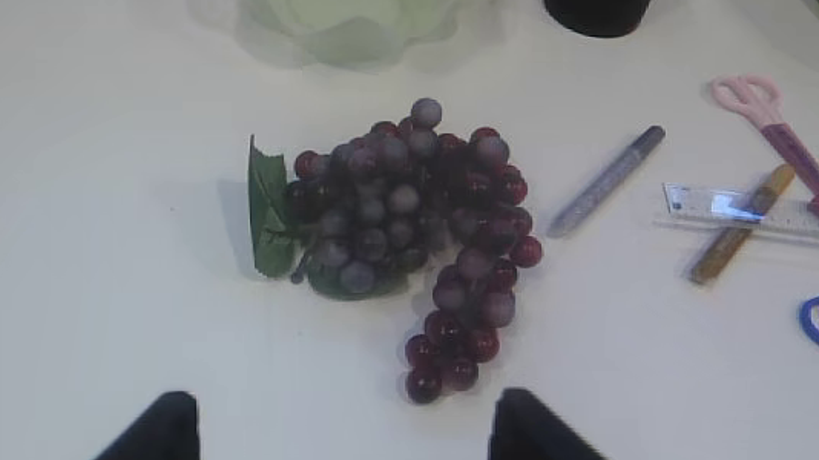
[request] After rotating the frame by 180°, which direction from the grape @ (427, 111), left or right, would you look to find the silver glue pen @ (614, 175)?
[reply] left
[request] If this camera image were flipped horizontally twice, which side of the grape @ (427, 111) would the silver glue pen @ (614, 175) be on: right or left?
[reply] right
